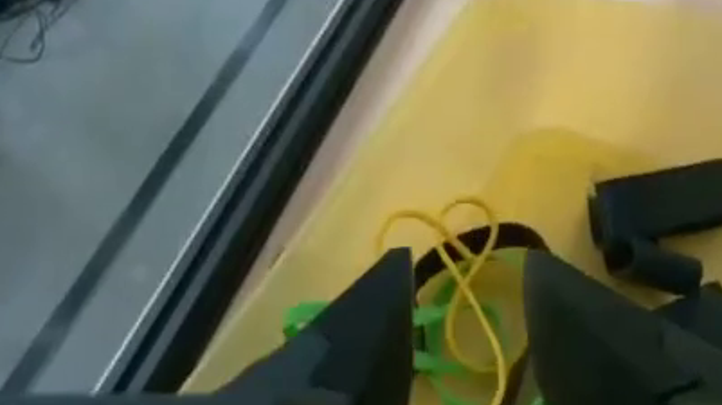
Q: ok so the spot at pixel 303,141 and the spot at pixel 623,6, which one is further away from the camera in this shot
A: the spot at pixel 303,141
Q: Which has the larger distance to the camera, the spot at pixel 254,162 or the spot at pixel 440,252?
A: the spot at pixel 254,162
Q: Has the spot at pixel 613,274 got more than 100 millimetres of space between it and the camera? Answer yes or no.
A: yes
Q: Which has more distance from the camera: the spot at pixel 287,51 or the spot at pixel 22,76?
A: the spot at pixel 22,76
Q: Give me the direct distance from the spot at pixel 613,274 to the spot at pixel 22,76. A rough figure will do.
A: approximately 2463 millimetres
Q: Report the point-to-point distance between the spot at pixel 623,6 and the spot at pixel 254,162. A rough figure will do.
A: approximately 168 millimetres
